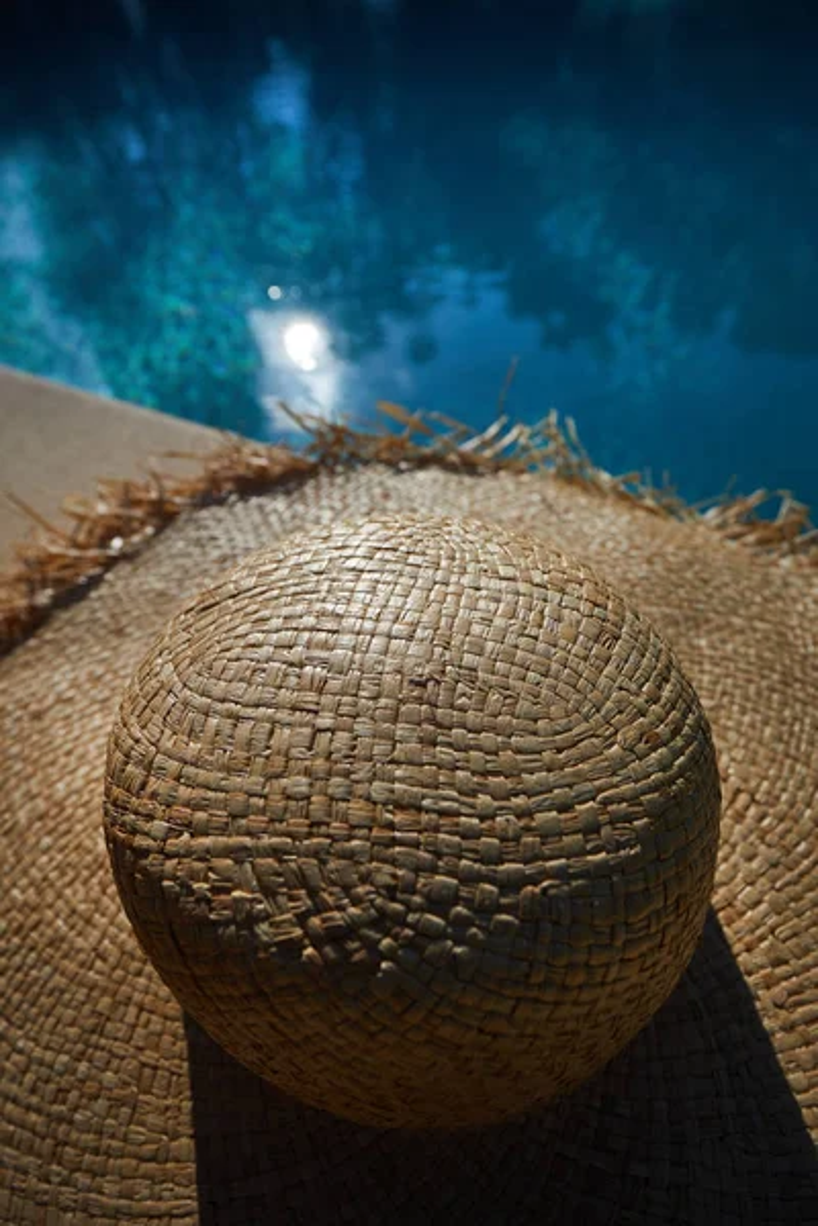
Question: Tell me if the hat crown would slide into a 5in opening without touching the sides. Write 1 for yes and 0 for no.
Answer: 0

